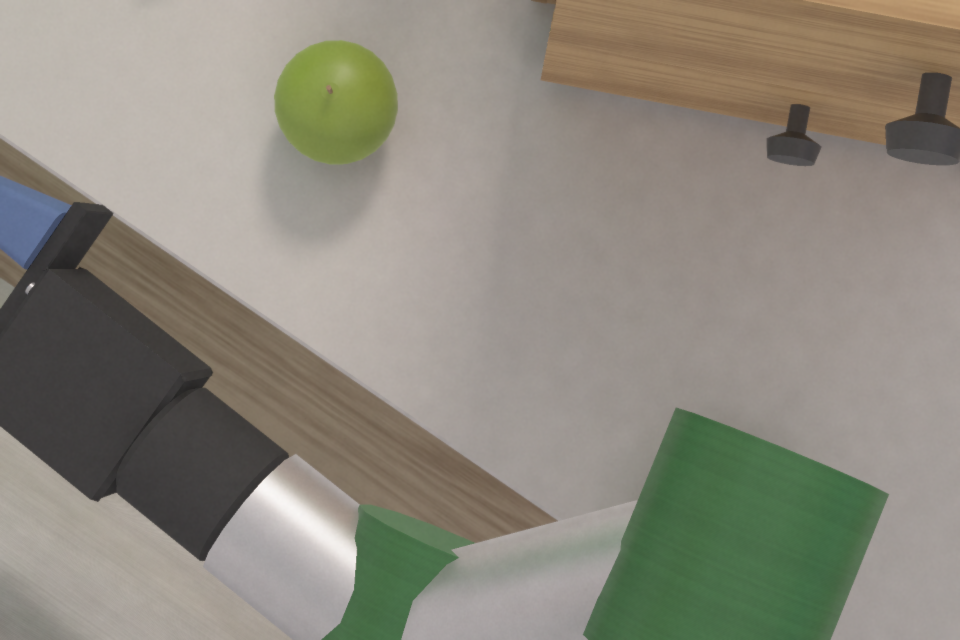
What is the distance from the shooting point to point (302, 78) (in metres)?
0.762

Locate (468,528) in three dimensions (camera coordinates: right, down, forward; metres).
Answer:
(-0.011, 0.208, 1.487)

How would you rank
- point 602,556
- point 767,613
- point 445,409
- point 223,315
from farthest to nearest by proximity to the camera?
point 223,315 > point 445,409 > point 602,556 > point 767,613

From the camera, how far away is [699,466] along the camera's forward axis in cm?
41.2

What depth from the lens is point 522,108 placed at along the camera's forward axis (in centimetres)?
81.8

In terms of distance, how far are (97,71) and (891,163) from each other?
439 mm

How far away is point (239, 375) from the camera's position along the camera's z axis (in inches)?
58.80

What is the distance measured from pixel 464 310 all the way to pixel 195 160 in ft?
0.555

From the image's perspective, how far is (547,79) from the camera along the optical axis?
801mm

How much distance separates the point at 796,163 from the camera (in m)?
0.754

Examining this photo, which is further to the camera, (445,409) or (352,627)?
(445,409)

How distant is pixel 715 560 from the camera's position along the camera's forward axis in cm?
40.3

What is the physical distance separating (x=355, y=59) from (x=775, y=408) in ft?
0.961

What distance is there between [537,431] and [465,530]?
0.694m

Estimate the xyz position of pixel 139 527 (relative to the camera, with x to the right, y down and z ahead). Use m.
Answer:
(-0.203, 0.124, 0.887)

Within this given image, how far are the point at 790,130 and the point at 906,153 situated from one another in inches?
9.77

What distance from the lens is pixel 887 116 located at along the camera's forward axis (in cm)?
73.6

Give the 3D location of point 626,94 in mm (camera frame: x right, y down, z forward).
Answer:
(79, -121, 801)

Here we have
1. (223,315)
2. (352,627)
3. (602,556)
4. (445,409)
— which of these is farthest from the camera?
(223,315)

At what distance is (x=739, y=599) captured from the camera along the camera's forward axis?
401 mm

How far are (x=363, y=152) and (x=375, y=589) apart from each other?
0.344 metres
